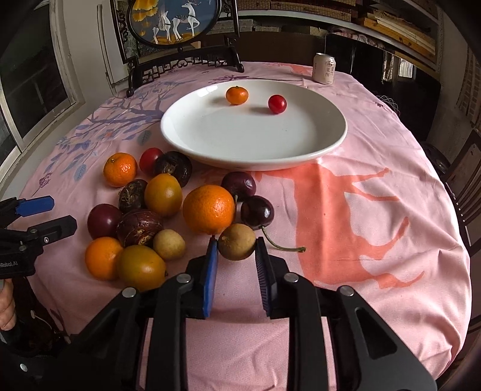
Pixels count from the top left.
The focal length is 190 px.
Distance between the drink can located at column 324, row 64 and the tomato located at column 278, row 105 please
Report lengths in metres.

Approx. 0.307 metres

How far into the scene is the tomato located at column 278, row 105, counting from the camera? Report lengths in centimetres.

Approx. 25.0 centimetres

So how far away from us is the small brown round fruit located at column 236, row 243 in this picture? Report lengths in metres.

Approx. 0.113 metres

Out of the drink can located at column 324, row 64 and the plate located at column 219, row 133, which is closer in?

The plate

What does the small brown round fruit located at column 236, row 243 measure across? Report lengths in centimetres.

Approx. 2.3 centimetres

